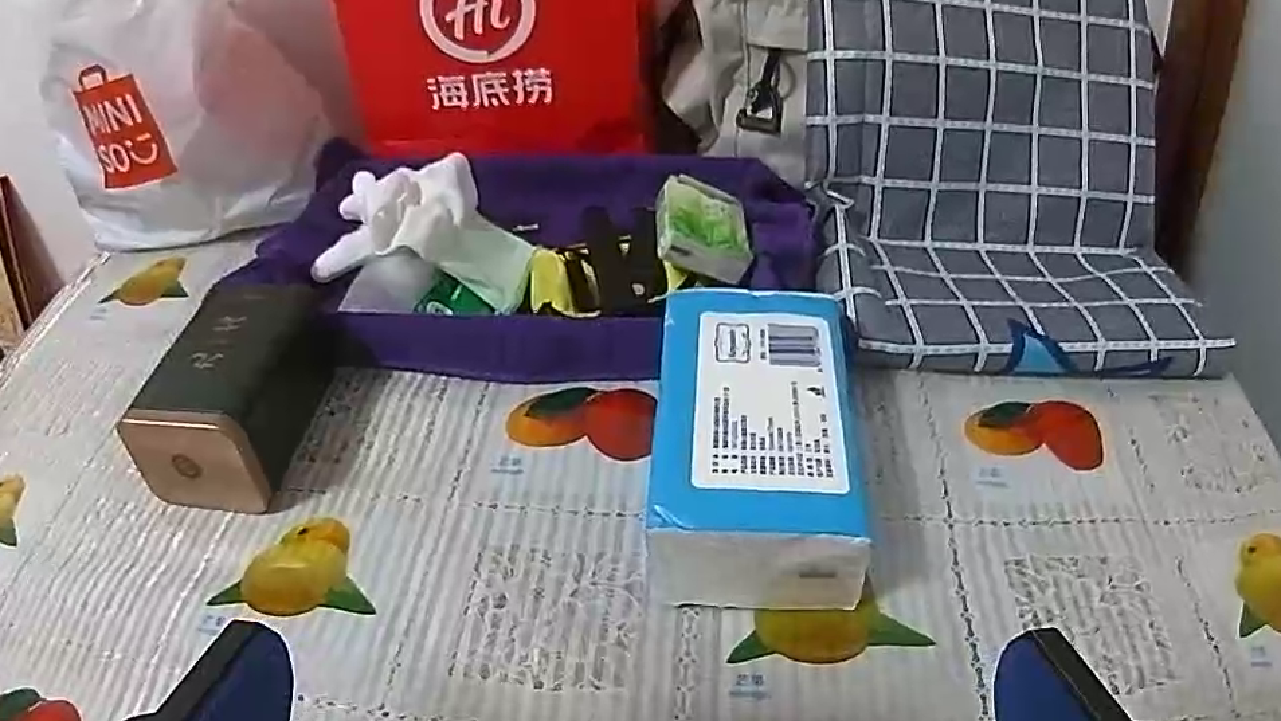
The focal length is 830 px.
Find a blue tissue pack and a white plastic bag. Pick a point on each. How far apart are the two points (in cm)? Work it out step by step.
Blue tissue pack: at (759, 463), depth ≈ 33.8 cm
White plastic bag: at (184, 124), depth ≈ 51.8 cm
Gap in the image plane ≈ 44.8 cm
Depth gap = 51.8 − 33.8 = 18.0 cm
Straight-line distance = √(gap in the image plane² + depth gap²) = √(44.8² + 18.0²) = 48.3 cm
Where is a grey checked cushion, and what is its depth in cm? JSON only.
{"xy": [982, 94], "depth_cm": 50.5}
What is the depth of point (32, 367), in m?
0.51
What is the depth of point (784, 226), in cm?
51.0
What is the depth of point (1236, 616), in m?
0.32
